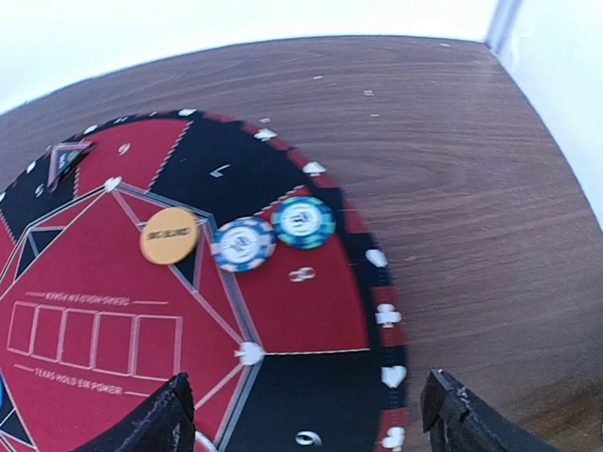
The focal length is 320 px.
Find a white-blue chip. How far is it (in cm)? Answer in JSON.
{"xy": [243, 242], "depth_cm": 22.1}
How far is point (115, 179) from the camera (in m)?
0.267
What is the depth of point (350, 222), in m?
0.238
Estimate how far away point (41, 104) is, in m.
0.352
